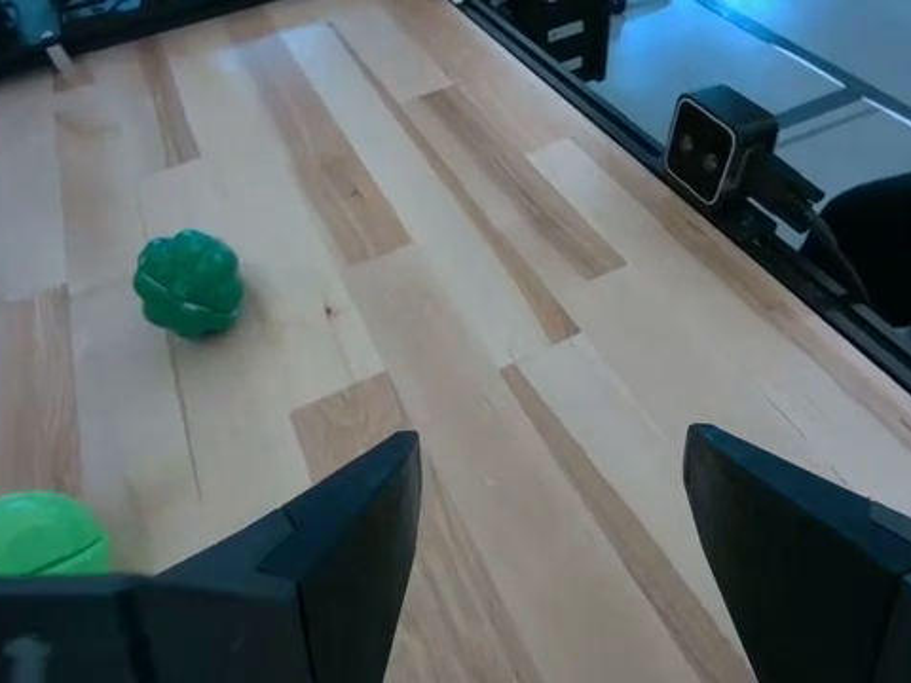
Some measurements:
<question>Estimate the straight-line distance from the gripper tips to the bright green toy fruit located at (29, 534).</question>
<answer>Approximately 19.2 centimetres.</answer>
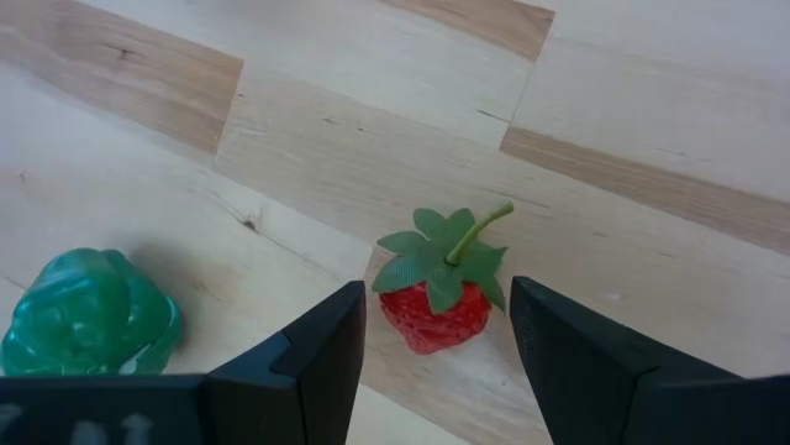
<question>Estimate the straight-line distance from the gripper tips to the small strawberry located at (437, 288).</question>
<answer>Approximately 0.7 centimetres.</answer>
